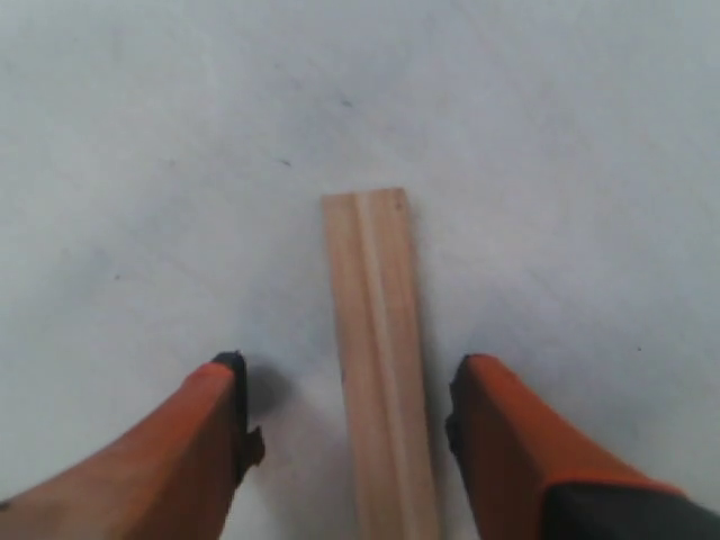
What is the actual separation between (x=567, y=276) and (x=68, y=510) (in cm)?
10.2

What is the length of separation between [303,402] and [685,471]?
89 mm

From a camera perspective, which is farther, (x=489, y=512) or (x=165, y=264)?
(x=165, y=264)

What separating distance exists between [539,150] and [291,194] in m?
0.055

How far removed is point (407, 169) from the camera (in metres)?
0.122

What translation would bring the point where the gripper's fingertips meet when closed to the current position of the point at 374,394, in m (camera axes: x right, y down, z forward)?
(0.004, 0.000, 0.000)

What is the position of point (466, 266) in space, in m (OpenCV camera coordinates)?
(0.024, 0.004, 0.124)

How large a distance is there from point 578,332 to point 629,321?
0.011 meters

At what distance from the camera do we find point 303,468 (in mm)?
130

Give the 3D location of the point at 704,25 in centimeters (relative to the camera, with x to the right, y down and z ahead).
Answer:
(7.2, -4.6, 11.6)

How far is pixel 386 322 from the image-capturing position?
0.119 metres

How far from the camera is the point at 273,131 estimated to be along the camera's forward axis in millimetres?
122

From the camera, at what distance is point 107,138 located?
12.4 centimetres

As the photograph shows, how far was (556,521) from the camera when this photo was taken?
0.070 m

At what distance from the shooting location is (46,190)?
126 millimetres

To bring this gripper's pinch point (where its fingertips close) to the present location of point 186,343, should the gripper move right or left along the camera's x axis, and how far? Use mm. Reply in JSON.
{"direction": "left", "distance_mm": 39}

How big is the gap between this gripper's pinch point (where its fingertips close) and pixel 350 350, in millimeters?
10

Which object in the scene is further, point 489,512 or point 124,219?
point 124,219

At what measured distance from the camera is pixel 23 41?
0.401 feet

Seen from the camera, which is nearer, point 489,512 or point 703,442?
point 489,512

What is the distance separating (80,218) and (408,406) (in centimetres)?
8.4

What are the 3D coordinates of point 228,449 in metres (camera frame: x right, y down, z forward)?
(-0.024, 0.037, 0.103)

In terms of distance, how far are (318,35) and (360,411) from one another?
82mm

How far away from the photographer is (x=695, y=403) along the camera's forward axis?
0.126 metres

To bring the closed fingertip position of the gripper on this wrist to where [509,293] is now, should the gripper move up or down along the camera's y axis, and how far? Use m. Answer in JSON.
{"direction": "up", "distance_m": 0.022}
